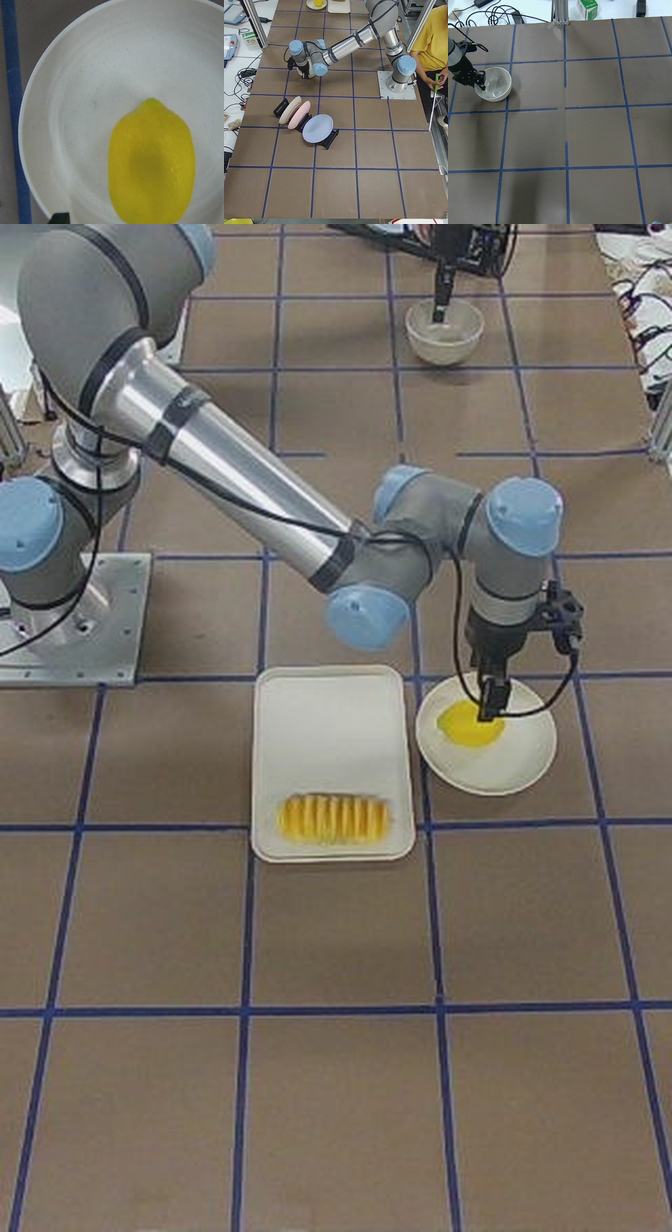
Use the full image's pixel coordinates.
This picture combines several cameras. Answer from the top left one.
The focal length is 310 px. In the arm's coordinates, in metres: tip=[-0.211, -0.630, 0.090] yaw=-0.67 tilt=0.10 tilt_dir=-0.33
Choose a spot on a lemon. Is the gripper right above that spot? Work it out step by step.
Lemon: at (151, 169)
Where the gripper would land: (155, 196)
Offset right in the picture ≈ -0.002 m
Offset up in the picture ≈ 0.017 m
Picture right, in the arm's axes = (cos(yaw), sin(yaw)) = (cos(-0.67), sin(-0.67)) = (0.784, -0.621)
Picture up, in the arm's axes = (-sin(yaw), cos(yaw)) = (0.621, 0.784)
Move = offset right * picture right + offset up * picture up = -0.002 * (0.784, -0.621) + 0.017 * (0.621, 0.784) = (0.009, 0.015) m
New position = tip + move = (-0.211, -0.630) + (0.009, 0.015) = (-0.202, -0.615) m
Length of the move = sqrt(0.009^2 + 0.015^2) = 0.017 m
Lined up (within 0.02 m)? 0.017 < 0.02, so yes
